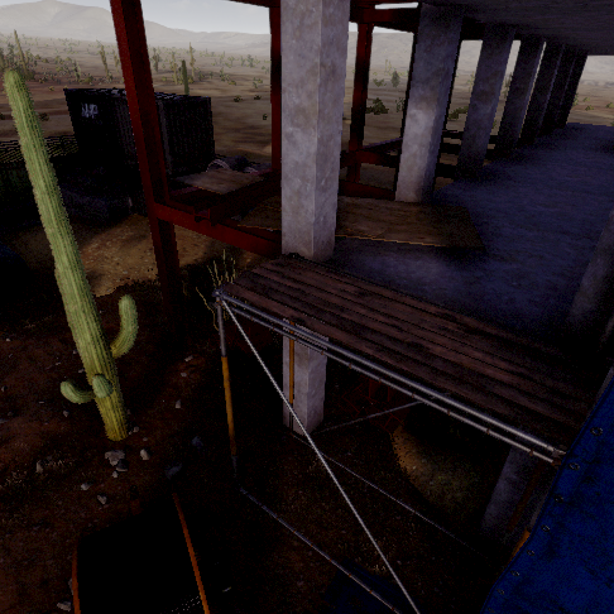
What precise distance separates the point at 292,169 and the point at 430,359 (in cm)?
334

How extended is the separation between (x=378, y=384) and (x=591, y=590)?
4.69 meters

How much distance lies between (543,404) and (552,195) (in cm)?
900

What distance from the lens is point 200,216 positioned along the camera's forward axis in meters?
7.46

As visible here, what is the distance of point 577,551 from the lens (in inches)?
131

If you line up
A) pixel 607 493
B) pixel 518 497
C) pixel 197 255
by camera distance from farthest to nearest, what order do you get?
1. pixel 197 255
2. pixel 518 497
3. pixel 607 493

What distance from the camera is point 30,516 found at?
6748 mm

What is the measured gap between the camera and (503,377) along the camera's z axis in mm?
3801

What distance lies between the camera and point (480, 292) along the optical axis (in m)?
5.77

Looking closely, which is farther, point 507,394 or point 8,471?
point 8,471

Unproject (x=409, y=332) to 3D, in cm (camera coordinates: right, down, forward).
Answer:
(113, 28, 438)

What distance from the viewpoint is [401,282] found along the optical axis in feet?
19.6

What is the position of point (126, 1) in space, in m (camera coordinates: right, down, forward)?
(-3.04, -5.17, 6.83)

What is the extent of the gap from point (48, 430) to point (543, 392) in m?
8.57

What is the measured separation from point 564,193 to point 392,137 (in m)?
52.5

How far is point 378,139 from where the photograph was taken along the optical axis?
54.6 meters

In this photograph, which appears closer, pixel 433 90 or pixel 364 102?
pixel 433 90

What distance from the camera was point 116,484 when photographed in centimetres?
729

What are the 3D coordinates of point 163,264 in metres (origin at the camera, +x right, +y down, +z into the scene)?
(-3.21, -0.95, 9.13)

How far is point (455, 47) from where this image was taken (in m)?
7.73

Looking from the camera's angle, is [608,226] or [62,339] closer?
[608,226]

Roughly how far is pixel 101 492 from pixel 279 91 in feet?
31.4

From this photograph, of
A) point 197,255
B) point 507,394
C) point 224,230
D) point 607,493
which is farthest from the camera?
point 197,255
